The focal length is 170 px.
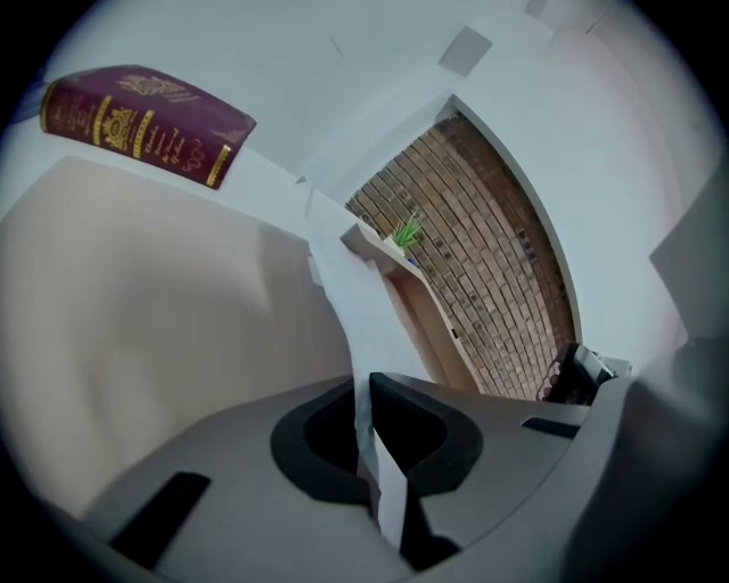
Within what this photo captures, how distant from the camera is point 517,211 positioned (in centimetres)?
65.0

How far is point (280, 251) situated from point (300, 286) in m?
0.040

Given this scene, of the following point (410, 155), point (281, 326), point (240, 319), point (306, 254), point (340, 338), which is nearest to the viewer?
point (240, 319)

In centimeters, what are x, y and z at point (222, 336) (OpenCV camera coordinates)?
(-7.9, 2.6, 7.8)

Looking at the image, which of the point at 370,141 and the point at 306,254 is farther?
the point at 370,141

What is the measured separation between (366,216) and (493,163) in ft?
2.353

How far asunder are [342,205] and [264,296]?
919 millimetres

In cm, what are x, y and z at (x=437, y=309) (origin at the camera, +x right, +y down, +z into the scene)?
(12.7, 3.4, 28.7)

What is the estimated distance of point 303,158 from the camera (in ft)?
1.852

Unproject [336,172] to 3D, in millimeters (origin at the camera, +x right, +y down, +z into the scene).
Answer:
(-127, -516, 667)

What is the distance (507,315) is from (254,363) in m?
1.166

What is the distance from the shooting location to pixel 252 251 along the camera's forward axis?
0.124m

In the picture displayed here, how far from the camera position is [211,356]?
0.068m

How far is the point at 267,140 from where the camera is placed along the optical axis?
0.399 metres

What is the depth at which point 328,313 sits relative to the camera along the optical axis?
0.504ft

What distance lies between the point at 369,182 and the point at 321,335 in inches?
35.91

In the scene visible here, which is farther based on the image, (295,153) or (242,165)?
(295,153)

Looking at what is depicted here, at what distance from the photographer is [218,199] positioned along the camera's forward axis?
0.116 meters

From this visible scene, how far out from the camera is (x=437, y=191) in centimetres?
74.5

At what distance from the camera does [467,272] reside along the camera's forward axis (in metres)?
0.831

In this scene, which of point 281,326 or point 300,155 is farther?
point 300,155

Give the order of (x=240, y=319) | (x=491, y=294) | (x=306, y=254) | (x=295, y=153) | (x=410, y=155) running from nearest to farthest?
(x=240, y=319)
(x=306, y=254)
(x=295, y=153)
(x=410, y=155)
(x=491, y=294)

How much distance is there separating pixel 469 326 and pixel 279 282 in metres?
1.069
